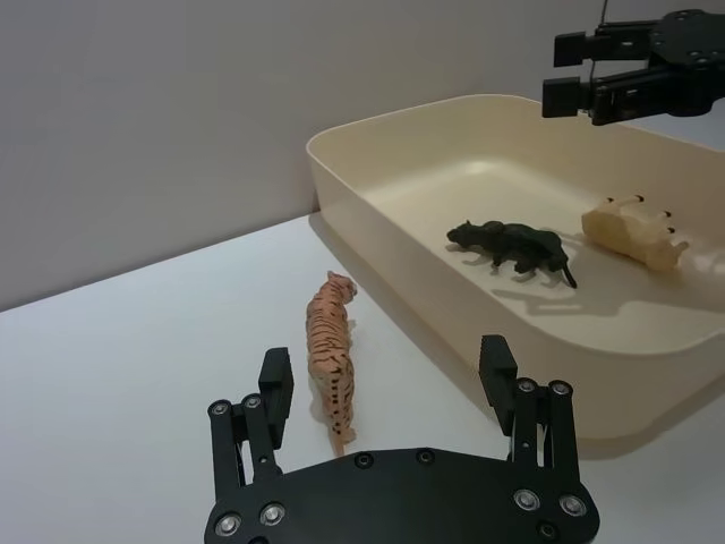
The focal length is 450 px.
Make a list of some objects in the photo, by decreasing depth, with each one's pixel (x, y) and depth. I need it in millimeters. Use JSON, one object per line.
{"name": "black panther figurine", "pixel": [531, 248], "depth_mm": 344}
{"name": "tan lion figurine", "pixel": [649, 243], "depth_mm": 328}
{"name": "beige plastic bin", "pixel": [633, 343], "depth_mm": 285}
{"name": "orange tiger figurine", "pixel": [330, 364], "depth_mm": 224}

